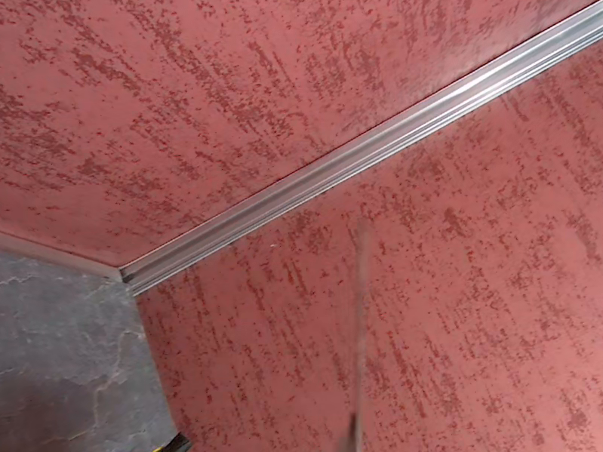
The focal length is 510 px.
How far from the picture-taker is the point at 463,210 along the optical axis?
0.683 m

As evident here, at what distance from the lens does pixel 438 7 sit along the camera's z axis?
1.754 ft

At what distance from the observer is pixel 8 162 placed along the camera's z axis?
48.3cm

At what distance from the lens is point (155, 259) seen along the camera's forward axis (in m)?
0.759

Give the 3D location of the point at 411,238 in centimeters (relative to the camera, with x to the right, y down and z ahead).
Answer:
(15.4, 1.8, 69.4)

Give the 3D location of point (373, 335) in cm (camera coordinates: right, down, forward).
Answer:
(10.0, 14.1, 67.7)

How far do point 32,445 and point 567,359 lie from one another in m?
0.589

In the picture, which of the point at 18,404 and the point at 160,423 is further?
the point at 160,423

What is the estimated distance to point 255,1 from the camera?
1.414 ft

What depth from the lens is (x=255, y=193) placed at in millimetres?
737

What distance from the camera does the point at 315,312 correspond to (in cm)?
70.8

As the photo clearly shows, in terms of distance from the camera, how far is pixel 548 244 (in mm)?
643

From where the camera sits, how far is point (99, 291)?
2.123 ft

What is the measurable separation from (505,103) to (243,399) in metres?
0.530

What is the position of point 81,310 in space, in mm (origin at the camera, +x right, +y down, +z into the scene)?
(-248, 94, 599)

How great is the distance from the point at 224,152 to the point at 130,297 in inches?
9.43

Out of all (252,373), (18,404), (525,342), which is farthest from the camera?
(252,373)

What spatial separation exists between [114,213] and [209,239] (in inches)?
6.08

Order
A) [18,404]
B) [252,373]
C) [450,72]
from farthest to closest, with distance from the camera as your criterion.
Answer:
[252,373] → [450,72] → [18,404]

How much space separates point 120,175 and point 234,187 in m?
0.167

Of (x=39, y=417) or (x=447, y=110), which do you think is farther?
(x=447, y=110)

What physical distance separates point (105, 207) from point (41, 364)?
182 millimetres
